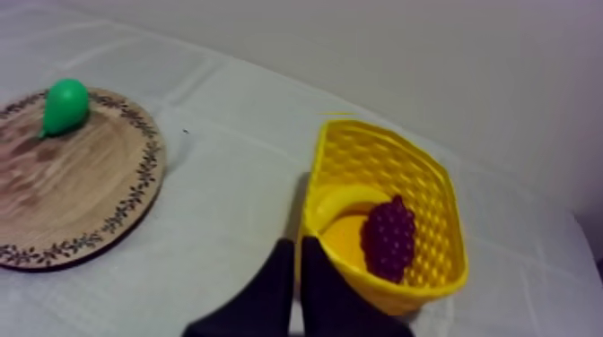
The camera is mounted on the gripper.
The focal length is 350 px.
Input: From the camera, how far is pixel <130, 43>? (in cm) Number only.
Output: 57.1
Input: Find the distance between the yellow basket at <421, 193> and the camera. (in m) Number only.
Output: 0.445
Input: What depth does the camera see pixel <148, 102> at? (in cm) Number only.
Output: 47.7
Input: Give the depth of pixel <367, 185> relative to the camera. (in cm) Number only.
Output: 46.2
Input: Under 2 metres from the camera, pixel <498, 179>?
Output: Yes
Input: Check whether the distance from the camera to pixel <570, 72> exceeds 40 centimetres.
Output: Yes
